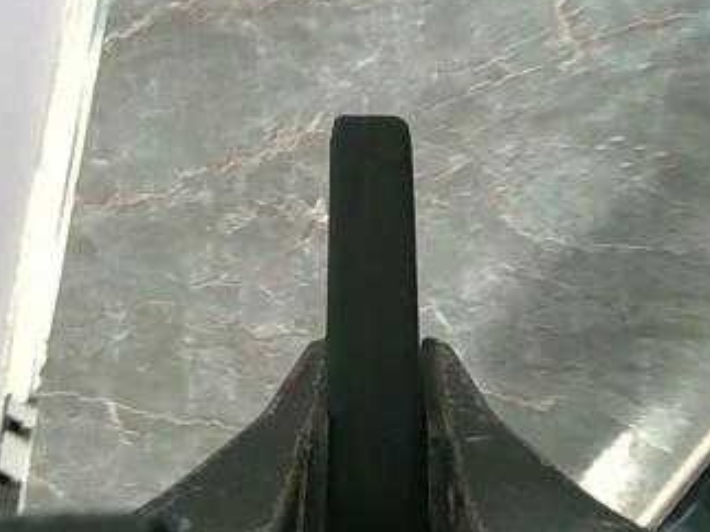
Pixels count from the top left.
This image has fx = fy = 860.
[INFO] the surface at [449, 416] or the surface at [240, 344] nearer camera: The surface at [449, 416].
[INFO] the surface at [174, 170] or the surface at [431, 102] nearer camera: The surface at [431, 102].
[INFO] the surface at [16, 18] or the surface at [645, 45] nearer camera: The surface at [645, 45].
